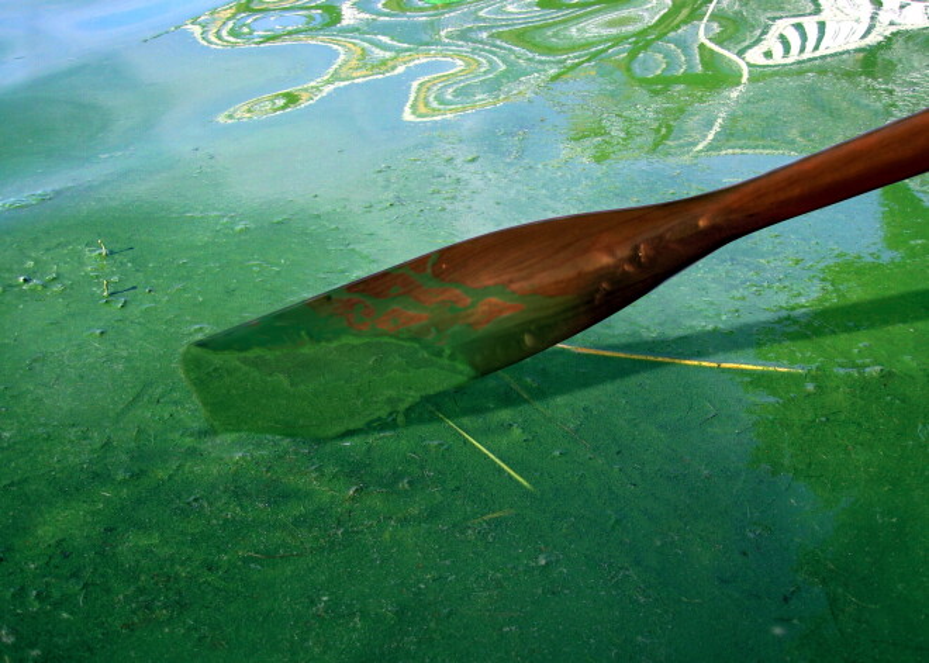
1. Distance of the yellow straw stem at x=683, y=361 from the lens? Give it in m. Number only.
1.089
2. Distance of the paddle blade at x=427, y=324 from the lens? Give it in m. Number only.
0.991
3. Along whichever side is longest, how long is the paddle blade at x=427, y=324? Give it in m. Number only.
0.460
